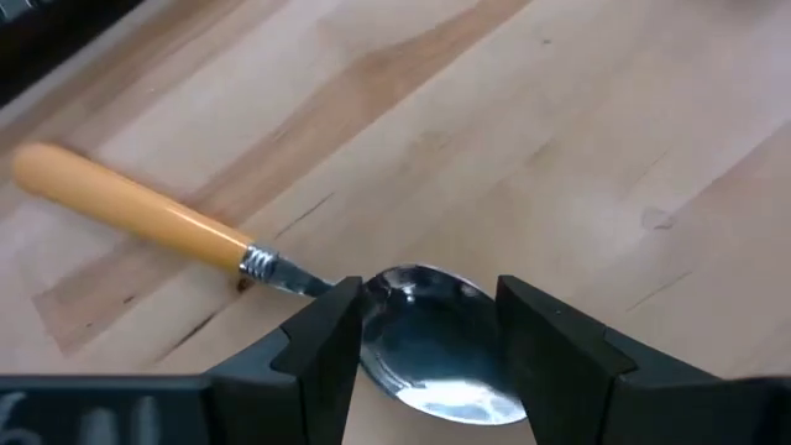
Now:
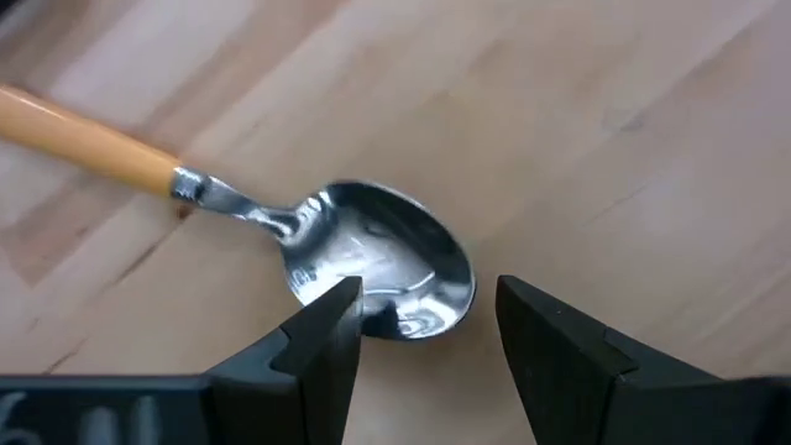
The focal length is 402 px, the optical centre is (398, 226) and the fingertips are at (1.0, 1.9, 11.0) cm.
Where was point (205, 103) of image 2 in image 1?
[265, 180]
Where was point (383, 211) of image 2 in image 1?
[442, 299]
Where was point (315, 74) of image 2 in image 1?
[378, 159]
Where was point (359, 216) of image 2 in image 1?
[420, 304]
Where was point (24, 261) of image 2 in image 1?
[62, 326]
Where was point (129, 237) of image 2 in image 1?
[181, 307]
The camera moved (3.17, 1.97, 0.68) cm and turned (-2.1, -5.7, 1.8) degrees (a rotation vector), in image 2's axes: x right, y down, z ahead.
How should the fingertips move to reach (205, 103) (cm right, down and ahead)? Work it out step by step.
Match in image 1: (265, 180)
Lens distortion: small
Corrected for the turn = (265, 180) rotated by (2.1, 5.7, -1.8) degrees = (306, 170)
Disparity in x = 306 - 205 = 101 px
Pixels from centre = 306 - 398 = -92 px
Depth = (focal length · move right - pixels from centre · move ahead) / disparity = (402 · 3.17 - (-92) · 0.68) / 101 = (1274.34 - (-62.56)) / 101 = 1336.9 / 101 = 13.2 cm
Right of the camera = (x - centre x) · depth / focal length = (205 - 398) · 13.2 / 402 = -6.3 cm
Down from the camera = (y - centre y) · depth / focal length = (103 - 226) · 13.2 / 402 = -4.0 cm
Offset = (right, down, depth) - fingertips = (-6.3, -4.0, 13.2) - (1.0, 1.9, 11.0) = (-7.3, -5.9, 2.2) cm
Would the fingertips close on that exact spot? no
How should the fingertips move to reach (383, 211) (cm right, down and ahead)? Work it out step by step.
Match in image 1: (442, 299)
Lens distortion: small
Corrected for the turn = (442, 299) rotated by (2.1, 5.7, -1.8) degrees = (485, 283)
Disparity in x = 485 - 383 = 102 px
Pixels from centre = 485 - 398 = 87 px
Depth = (focal length · move right - pixels from centre · move ahead) / disparity = (402 · 3.17 - 87 · 0.68) / 102 = (1274.34 - 59.16) / 102 = 1215.18 / 102 = 11.9 cm
Right of the camera = (x - centre x) · depth / focal length = (383 - 398) · 11.9 / 402 = -0.4 cm
Down from the camera = (y - centre y) · depth / focal length = (211 - 226) · 11.9 / 402 = -0.4 cm
Offset = (right, down, depth) - fingertips = (-0.4, -0.4, 11.9) - (1.0, 1.9, 11.0) = (-1.4, -2.3, 0.9) cm
Would the fingertips close on that exact spot? no
